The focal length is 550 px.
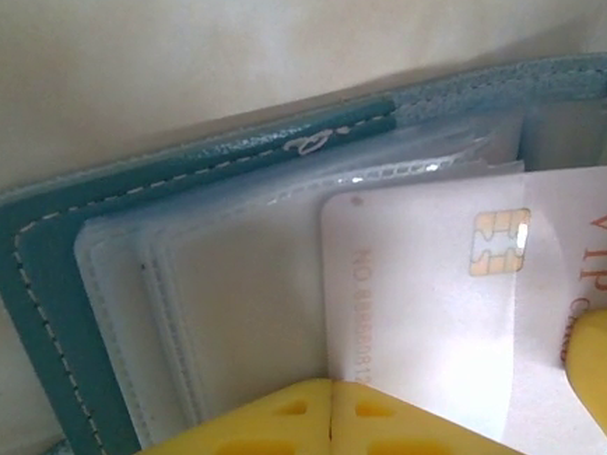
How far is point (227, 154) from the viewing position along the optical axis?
0.074 metres

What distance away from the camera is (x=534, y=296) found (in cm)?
8.9

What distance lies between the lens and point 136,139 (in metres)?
0.070

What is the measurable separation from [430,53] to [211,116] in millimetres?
36

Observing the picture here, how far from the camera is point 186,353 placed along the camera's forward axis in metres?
0.077

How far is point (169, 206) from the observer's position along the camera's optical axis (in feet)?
0.227

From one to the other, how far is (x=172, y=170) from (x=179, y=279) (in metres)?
0.014

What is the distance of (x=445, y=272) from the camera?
8.5 centimetres

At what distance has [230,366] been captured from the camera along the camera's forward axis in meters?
0.081

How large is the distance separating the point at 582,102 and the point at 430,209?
35 mm

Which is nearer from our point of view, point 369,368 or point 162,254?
point 162,254

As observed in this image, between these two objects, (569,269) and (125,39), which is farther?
(569,269)

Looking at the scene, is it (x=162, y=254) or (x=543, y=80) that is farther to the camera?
(x=543, y=80)

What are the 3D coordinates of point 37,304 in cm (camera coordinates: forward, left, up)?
(6.9, 3.3, -0.9)

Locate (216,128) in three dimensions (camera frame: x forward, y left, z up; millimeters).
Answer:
(74, 12, 13)

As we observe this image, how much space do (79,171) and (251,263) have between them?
25 millimetres

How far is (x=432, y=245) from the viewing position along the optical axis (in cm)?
8.2
